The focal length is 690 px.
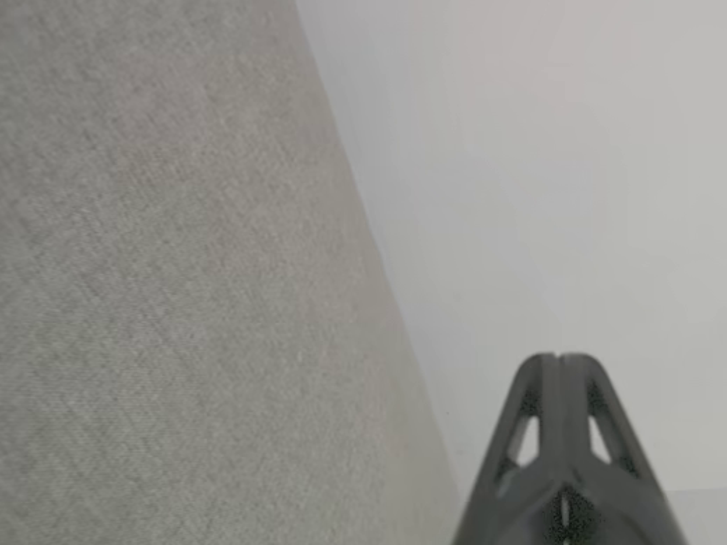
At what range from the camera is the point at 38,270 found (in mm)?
216

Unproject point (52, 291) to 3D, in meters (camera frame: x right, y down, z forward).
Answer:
(-0.084, 0.005, 0.219)

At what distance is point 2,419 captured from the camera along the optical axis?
20.0cm

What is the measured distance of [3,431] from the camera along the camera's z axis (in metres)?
0.200

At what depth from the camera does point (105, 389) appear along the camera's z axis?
231 millimetres

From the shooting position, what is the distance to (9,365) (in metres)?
0.204

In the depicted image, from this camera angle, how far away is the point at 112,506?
22.9 cm

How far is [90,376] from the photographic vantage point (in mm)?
226

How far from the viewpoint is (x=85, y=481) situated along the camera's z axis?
221mm

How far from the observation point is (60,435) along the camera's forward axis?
0.215 m
